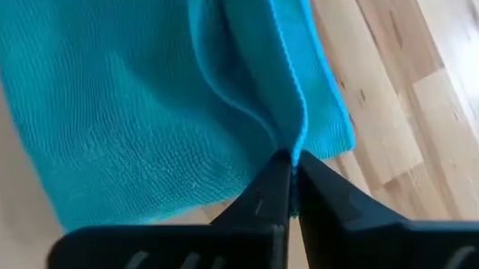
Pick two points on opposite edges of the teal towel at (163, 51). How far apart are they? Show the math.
Real span ≈ 16.0 cm
Edge pixels: (8, 102), (307, 5)
Apparent span = √((307 − 8)² + (102 − 5)²) = 314 px
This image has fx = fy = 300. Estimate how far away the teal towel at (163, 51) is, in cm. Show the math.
Depth = focal length × real span / apparent span = 300 × 16.0 / 314 = 15.3 cm
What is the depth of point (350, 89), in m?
0.182
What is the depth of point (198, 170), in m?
0.147
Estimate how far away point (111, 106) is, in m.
0.145
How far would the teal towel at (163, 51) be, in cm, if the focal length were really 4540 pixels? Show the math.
Depth = focal length × real span / apparent span = 4540 × 16.0 / 314 = 231.3 cm
